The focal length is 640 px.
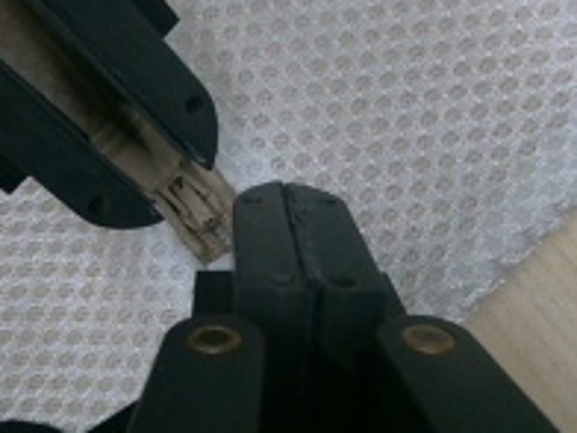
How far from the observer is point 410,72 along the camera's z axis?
115 mm

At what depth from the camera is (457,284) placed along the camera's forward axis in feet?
0.365

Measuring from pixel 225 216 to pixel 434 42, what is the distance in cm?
4.8

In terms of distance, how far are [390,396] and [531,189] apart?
6.1 centimetres

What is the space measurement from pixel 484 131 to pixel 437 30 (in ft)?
0.064

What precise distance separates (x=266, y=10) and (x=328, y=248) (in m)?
0.057

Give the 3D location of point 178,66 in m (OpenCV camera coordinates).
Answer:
(-0.016, -0.021, 0.088)

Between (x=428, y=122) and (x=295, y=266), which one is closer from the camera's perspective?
(x=295, y=266)

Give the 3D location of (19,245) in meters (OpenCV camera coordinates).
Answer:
(-0.050, 0.005, 0.114)

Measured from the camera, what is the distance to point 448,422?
0.056 meters

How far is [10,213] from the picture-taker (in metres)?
0.114

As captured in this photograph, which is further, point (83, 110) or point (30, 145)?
point (83, 110)

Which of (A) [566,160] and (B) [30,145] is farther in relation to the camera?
(A) [566,160]

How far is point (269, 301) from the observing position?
7.0 centimetres

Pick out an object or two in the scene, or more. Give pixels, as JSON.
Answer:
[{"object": "white mesh bag", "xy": [431, 36]}]

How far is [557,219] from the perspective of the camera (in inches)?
4.43

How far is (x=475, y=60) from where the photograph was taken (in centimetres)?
11.4

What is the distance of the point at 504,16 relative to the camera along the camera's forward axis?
0.115 metres
